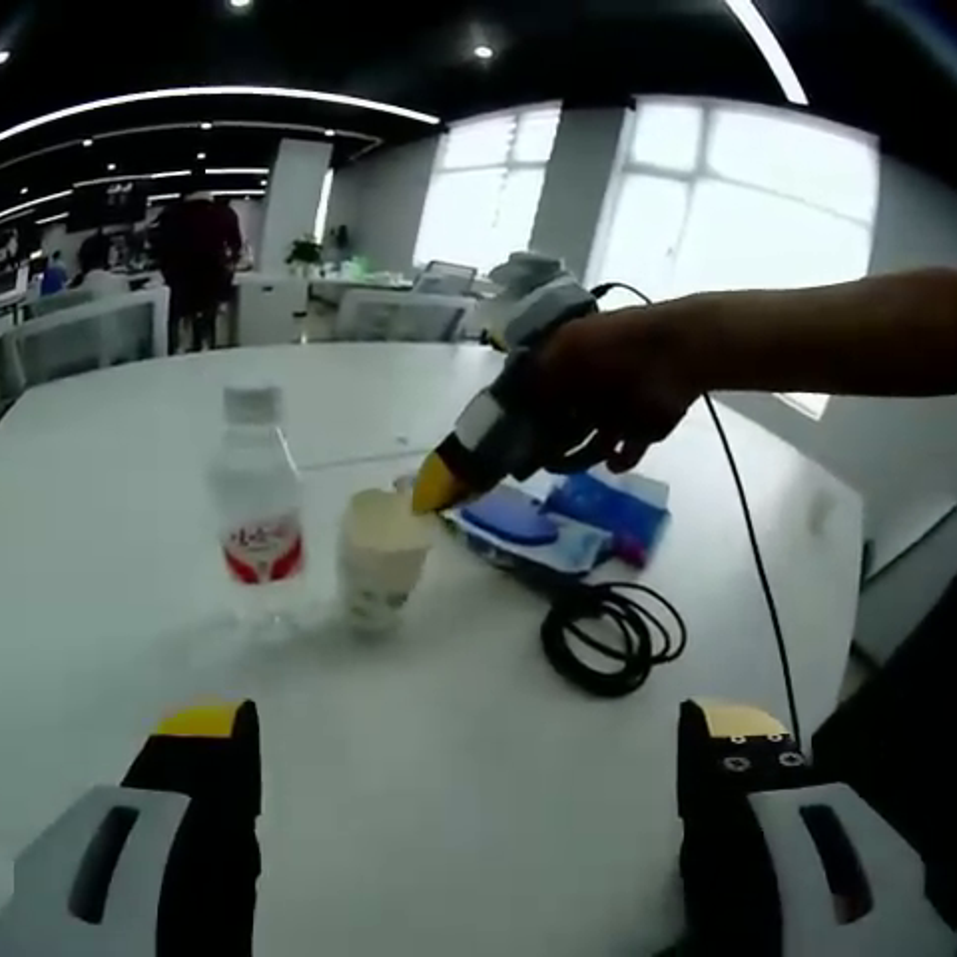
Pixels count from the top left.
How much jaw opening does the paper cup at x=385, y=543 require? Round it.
6 centimeters

